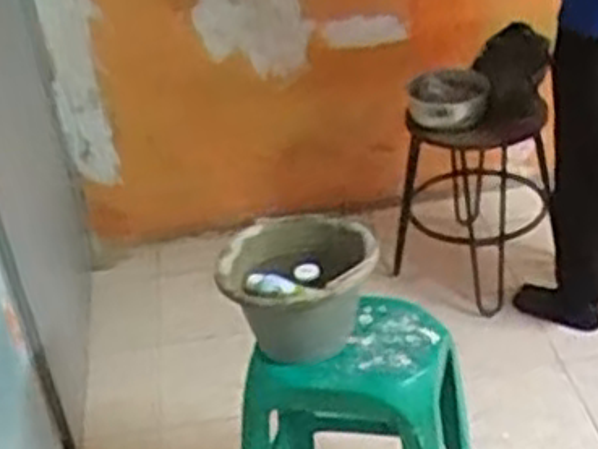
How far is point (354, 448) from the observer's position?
2.067 m

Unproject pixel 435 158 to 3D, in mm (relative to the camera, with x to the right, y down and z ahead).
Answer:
(339, -164, 2549)

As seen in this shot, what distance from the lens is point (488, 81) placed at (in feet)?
7.966

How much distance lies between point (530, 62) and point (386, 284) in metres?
0.683

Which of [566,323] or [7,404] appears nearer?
[7,404]

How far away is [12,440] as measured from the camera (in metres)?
1.821

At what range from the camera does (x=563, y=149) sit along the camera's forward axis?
226.3cm

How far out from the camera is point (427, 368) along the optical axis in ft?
5.437

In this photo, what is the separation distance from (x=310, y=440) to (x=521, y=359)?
20.32 inches

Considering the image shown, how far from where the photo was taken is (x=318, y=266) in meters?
1.662

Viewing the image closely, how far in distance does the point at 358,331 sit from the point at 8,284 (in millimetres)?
701

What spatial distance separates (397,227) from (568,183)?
0.572 metres

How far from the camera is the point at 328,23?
2.674 meters

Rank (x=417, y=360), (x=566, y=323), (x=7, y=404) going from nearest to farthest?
(x=417, y=360), (x=7, y=404), (x=566, y=323)

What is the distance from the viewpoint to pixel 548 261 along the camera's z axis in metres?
2.546

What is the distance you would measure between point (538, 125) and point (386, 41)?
1.927 ft

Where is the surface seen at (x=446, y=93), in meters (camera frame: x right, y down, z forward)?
(0.351, -0.310, 2.446)

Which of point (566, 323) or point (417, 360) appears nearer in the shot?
point (417, 360)

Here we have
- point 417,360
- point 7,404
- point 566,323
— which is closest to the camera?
point 417,360

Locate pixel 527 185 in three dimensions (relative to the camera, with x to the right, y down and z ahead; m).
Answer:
(0.599, -0.101, 2.684)

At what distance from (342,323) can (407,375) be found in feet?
0.475

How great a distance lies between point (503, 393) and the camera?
2.190 meters
